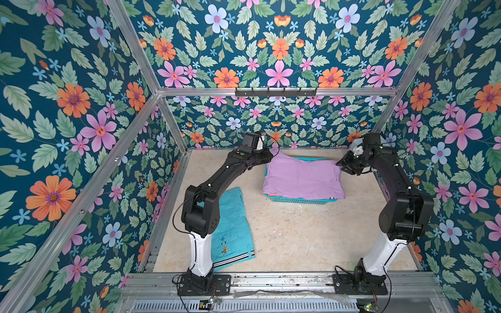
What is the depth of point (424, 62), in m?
0.825
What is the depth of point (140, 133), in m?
0.868
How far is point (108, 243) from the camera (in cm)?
69.5
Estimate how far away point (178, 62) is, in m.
0.853
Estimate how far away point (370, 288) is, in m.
0.691
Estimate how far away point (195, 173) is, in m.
1.118
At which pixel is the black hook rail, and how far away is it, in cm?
(252, 93), 94.7 cm
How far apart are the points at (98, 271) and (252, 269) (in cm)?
53.8
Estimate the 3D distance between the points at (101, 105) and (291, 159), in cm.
81.4
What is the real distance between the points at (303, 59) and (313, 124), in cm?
38.3
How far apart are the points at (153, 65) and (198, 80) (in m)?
0.200
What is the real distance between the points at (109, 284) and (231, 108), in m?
0.906
